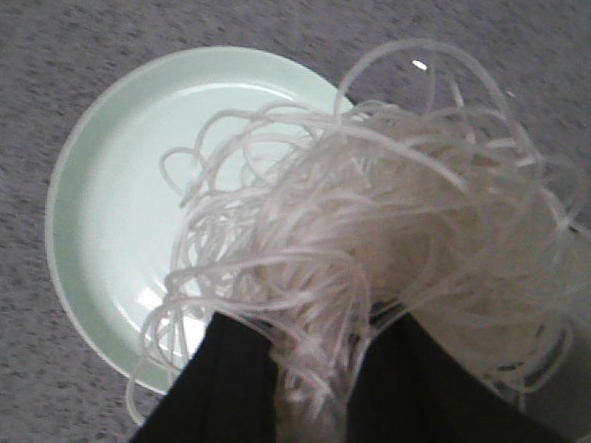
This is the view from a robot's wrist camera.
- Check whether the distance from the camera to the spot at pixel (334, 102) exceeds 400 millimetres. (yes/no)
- no
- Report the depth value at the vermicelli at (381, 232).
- It's 128 millimetres away.
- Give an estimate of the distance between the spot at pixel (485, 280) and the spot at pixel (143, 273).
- Approximately 195 millimetres.
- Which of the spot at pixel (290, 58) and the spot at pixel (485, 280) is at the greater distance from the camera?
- The spot at pixel (290, 58), it's more distant.
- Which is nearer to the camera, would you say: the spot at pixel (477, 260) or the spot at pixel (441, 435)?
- The spot at pixel (441, 435) is closer.
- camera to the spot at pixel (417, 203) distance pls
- Estimated at 133 millimetres.
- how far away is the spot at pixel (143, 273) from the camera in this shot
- 272 millimetres.
